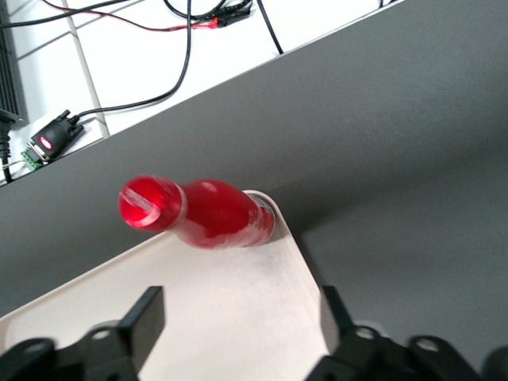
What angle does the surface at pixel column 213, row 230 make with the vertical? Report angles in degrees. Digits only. 24
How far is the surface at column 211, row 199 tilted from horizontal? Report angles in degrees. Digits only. 64
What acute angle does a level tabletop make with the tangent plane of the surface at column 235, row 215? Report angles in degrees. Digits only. 71
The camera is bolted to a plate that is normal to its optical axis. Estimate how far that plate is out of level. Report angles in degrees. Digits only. 12
